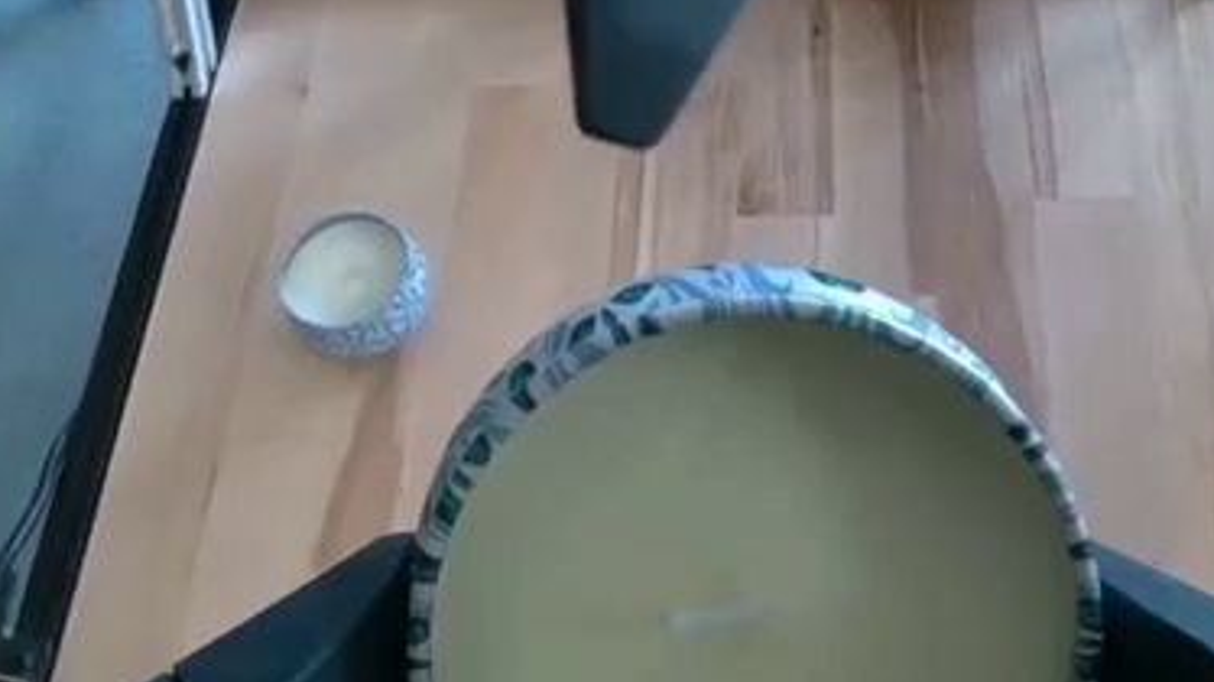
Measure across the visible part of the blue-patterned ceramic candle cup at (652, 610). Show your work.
Actual span ≈ 5.9 cm
Edges: (412, 595), (1099, 640)
Span in pixels = √((1099 − 412)² + (640 − 595)²) = 688 px
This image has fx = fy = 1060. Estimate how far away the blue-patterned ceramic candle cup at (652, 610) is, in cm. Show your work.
Distance = focal length × actual span ÷ span in pixels = 1060 × 5.9 ÷ 688 = 9.1 cm
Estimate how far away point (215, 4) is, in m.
0.562
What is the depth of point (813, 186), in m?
0.487
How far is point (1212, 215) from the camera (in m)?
0.461
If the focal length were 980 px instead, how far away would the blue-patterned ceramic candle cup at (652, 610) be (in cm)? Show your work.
Distance = focal length × actual span ÷ span in pixels = 980 × 5.9 ÷ 688 = 8.4 cm
